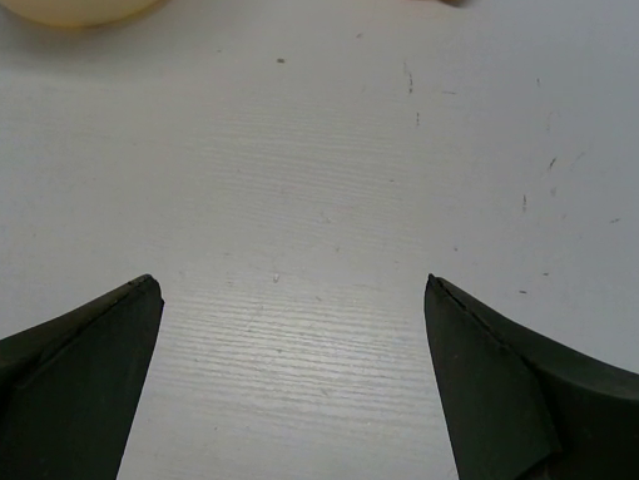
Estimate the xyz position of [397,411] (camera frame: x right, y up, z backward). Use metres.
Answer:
(0.047, -0.104, -0.298)

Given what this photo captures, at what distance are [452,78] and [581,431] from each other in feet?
1.267

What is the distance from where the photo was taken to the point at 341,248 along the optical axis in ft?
1.128

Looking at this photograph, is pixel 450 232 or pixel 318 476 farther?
pixel 450 232

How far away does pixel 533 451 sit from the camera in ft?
0.257

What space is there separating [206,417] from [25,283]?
0.523ft

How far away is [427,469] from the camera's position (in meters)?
0.285

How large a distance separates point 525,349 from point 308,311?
0.240m

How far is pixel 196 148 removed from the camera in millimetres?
380

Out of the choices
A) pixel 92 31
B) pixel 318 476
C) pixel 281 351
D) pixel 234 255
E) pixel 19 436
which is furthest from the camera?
pixel 92 31

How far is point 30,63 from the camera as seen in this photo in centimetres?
41.8

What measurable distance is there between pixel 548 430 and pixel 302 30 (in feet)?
1.377

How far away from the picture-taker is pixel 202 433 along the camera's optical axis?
11.55 inches

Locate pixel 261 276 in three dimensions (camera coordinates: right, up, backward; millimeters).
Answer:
(-40, -25, -335)

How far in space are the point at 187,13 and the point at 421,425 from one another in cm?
39.4

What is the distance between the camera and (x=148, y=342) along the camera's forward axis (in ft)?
0.455

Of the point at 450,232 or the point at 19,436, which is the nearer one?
the point at 19,436

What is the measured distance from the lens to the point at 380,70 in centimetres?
41.1

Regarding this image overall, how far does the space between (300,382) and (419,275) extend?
0.351ft

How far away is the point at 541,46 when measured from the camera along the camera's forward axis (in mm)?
422

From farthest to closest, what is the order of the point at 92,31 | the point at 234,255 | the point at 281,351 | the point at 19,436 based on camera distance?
the point at 92,31 > the point at 234,255 > the point at 281,351 > the point at 19,436

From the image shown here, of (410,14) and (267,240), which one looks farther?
(410,14)

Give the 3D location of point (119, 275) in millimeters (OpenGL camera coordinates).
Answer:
(-138, -24, -336)
